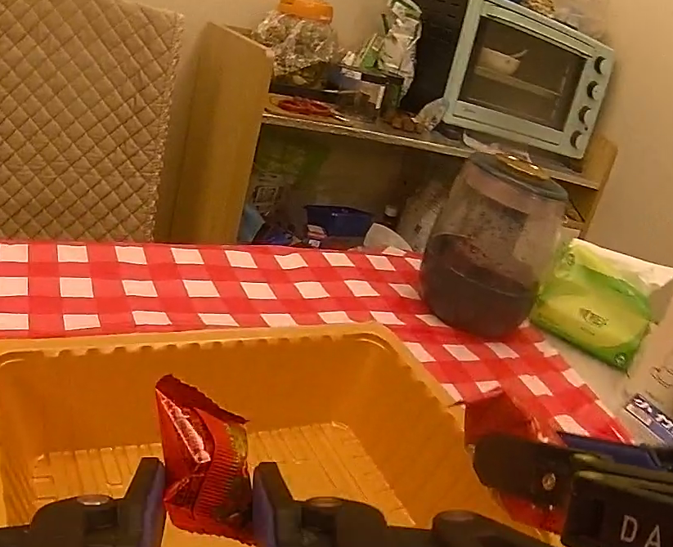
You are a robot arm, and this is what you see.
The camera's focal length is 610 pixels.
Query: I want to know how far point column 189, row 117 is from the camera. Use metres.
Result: approx. 1.310 m
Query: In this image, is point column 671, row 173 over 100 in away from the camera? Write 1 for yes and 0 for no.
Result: 0
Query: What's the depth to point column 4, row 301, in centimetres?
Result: approx. 43.0 cm
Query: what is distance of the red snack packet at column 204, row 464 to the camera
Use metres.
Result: approx. 0.138 m
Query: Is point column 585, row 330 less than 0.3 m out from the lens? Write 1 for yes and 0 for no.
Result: 0
